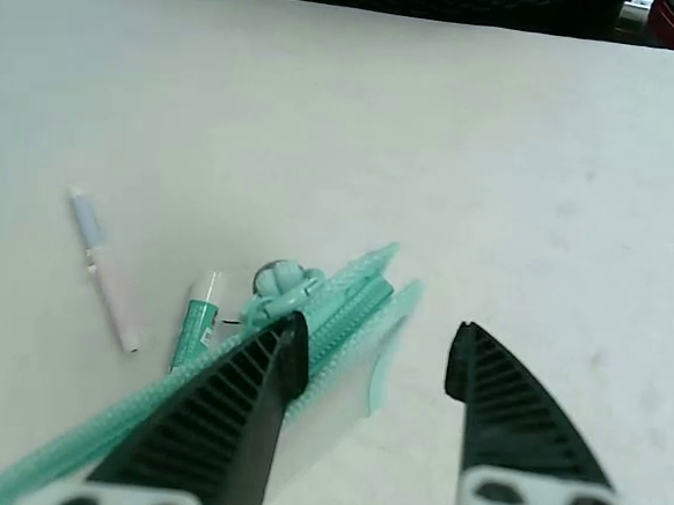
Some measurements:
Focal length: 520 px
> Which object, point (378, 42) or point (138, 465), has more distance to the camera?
point (378, 42)
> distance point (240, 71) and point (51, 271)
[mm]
approx. 163 mm
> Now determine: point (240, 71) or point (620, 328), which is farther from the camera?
point (240, 71)
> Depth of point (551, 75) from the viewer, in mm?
approx. 312 mm
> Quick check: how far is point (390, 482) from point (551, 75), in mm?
approx. 248 mm
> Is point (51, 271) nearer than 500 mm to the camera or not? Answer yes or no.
yes
